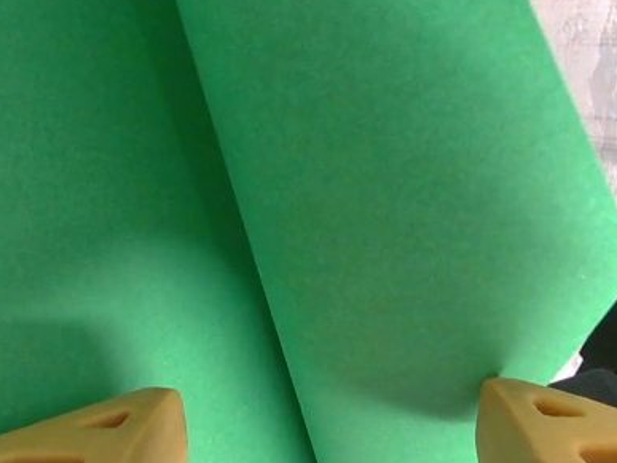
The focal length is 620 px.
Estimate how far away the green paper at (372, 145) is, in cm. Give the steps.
Actual span ≈ 4.8 cm
Endpoints: (235, 188), (564, 86)
Span in the image = √((564 - 235)² + (188 - 86)²) = 344 px
Depth = focal length × actual span / span in the image = 620 × 4.8 / 344 = 8.7 cm
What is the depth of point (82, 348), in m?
0.09
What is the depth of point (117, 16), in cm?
8.8
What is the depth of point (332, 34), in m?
0.08
